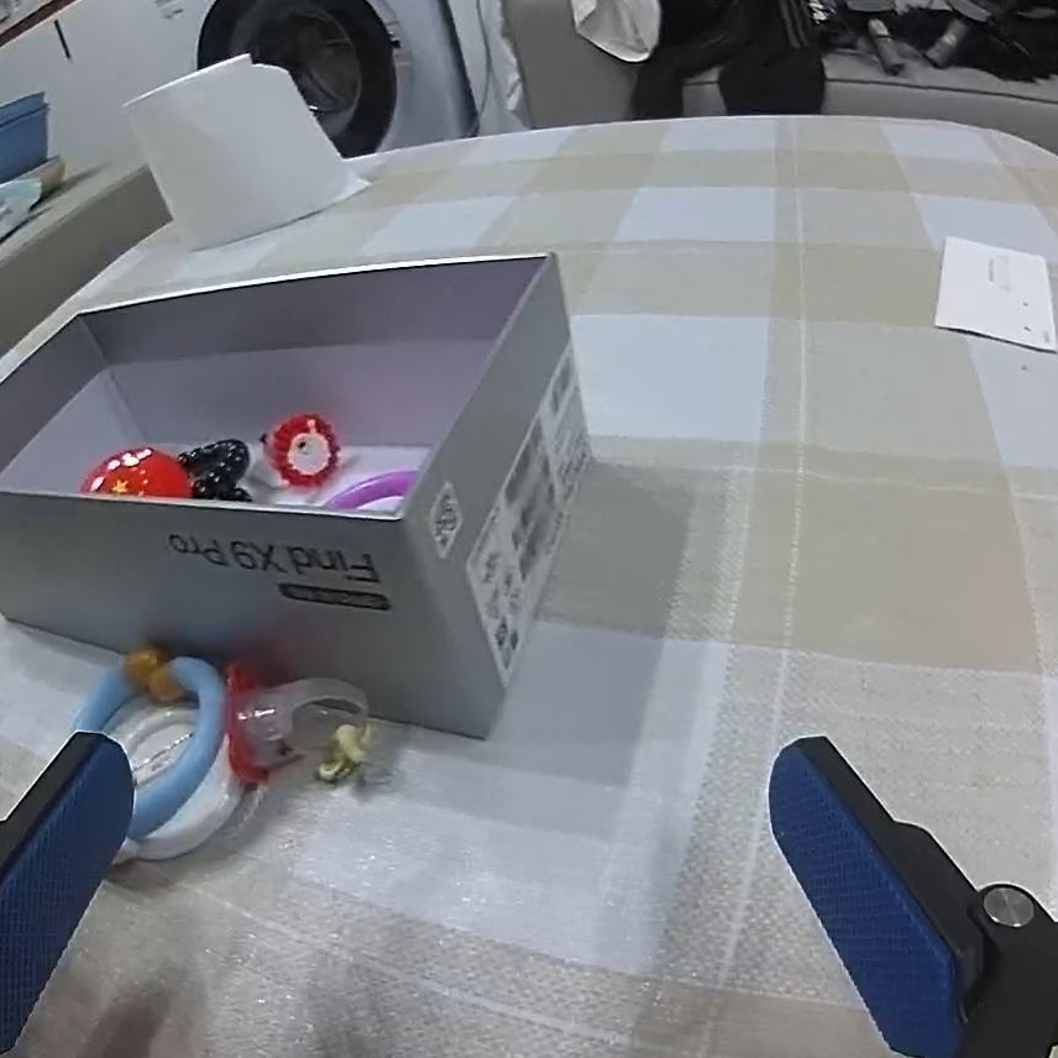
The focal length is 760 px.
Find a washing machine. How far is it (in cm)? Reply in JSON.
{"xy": [312, 9], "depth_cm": 116.2}
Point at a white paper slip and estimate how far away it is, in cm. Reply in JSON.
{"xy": [998, 289], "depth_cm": 23.5}
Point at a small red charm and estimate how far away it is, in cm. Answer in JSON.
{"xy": [302, 448], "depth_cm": 23.2}
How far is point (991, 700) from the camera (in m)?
0.129
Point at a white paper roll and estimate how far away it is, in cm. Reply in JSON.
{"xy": [237, 169], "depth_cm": 44.9}
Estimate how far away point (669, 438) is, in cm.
21.8
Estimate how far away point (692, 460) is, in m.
0.208
